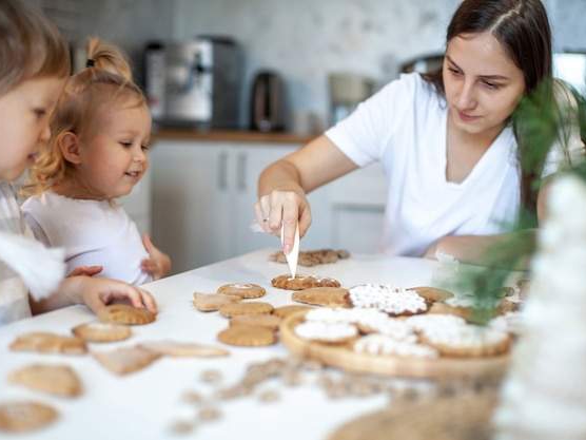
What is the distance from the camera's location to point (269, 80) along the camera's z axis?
3.72 metres

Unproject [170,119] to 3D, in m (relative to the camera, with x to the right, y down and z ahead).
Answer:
(-0.65, -0.53, 3.69)

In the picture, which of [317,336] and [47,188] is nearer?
[317,336]

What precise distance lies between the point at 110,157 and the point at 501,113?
850 millimetres

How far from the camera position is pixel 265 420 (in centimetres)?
63

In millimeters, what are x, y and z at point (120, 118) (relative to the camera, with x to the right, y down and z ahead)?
(-364, -214, 1467)

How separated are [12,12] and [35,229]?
1.68 ft

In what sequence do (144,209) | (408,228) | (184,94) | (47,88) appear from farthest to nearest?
(184,94) → (144,209) → (408,228) → (47,88)

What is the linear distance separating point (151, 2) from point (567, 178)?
12.3ft

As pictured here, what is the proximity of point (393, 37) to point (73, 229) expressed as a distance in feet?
8.65

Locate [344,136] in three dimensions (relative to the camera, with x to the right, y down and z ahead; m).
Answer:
(0.13, -0.21, 1.76)

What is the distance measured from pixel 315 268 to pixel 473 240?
0.41m

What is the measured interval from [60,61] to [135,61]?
2936 mm

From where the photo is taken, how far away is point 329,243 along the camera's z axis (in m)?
3.20

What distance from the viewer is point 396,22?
144 inches

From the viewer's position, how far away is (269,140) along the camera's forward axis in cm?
325

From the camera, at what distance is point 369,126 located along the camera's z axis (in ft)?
5.79

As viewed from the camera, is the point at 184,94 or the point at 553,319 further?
the point at 184,94

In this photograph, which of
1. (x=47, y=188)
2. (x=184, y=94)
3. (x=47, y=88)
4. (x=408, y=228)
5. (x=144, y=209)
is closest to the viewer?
(x=47, y=88)

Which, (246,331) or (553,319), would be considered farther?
(246,331)

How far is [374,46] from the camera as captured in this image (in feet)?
12.2

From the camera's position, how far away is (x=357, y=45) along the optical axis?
3.75 metres

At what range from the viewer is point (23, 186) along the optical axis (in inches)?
57.6
